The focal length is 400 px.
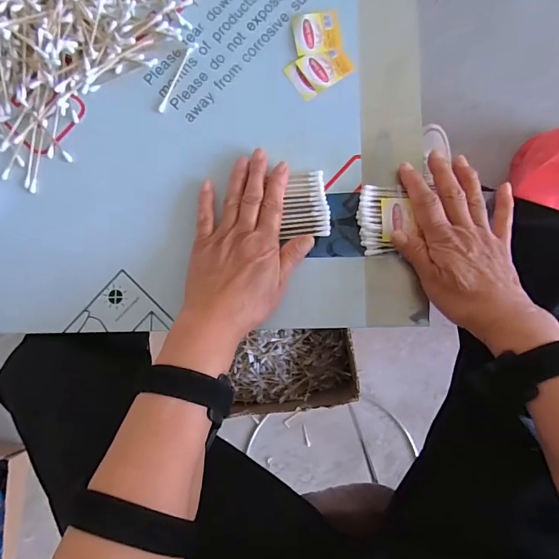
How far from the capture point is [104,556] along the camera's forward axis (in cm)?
22.9

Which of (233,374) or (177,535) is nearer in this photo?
(177,535)

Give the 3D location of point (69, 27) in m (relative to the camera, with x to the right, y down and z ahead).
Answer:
(-0.200, -0.239, 0.384)

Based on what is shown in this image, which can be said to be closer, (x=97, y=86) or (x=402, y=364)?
(x=97, y=86)

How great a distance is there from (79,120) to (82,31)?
0.080m

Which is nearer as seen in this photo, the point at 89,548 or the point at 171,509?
the point at 89,548

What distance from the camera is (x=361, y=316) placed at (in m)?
0.373

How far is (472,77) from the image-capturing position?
0.825m

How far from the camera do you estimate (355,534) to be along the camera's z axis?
364mm

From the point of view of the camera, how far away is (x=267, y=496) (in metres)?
0.394

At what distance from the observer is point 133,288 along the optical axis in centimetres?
38.6

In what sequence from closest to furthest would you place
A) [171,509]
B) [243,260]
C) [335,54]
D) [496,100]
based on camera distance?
1. [171,509]
2. [243,260]
3. [335,54]
4. [496,100]

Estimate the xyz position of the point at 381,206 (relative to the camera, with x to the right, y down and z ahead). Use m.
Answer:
(0.092, -0.066, 0.364)

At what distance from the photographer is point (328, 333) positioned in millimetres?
769

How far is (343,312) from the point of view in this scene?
376 mm

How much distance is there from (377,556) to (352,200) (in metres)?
0.320

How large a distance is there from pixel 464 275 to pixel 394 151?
0.132 m

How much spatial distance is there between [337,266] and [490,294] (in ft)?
0.424

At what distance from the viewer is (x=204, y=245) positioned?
1.183ft

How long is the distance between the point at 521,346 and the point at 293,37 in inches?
13.29

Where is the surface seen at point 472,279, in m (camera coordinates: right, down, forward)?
(0.151, 0.000, 0.315)

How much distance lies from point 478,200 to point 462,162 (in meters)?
0.038

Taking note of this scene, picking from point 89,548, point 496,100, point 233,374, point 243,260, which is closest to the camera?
point 89,548
